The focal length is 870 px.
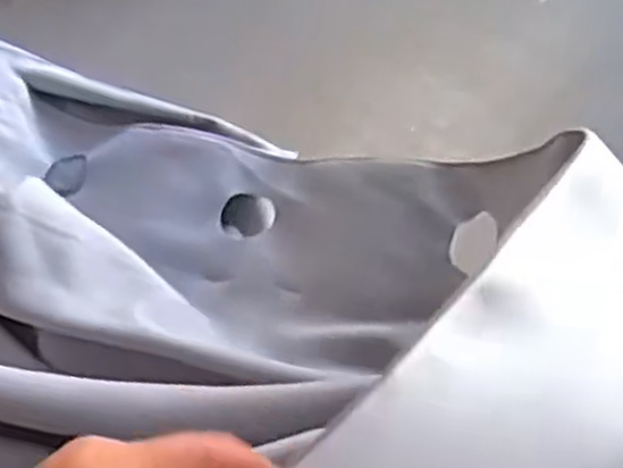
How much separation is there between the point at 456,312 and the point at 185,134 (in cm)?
36.5

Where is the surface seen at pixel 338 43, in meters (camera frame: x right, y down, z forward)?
(0.024, -0.156, 0.722)

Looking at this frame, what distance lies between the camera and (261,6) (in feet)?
2.43

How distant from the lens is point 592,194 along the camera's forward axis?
34.8cm

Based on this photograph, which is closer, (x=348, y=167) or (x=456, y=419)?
(x=456, y=419)

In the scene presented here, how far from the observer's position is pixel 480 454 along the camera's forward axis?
0.31m

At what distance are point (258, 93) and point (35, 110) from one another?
169 millimetres

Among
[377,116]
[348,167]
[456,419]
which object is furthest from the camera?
[377,116]

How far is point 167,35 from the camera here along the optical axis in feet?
2.40

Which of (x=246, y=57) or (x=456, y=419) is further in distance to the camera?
(x=246, y=57)

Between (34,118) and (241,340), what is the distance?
0.814 ft

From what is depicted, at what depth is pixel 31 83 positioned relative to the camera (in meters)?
0.68

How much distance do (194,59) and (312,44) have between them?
97mm

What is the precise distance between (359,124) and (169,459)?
412 millimetres

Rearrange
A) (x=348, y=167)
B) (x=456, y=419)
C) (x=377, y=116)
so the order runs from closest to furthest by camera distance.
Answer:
(x=456, y=419) < (x=348, y=167) < (x=377, y=116)

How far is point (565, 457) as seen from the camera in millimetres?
321

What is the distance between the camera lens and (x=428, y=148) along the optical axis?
0.66 meters

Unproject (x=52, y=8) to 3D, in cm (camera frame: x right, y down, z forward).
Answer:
(-21.0, -18.4, 73.9)

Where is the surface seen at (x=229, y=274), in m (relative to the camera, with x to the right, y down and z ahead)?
(-0.054, 0.027, 0.593)

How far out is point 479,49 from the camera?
2.288 ft

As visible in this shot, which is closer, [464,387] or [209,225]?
[464,387]

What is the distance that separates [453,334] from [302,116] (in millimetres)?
410

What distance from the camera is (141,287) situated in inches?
20.83
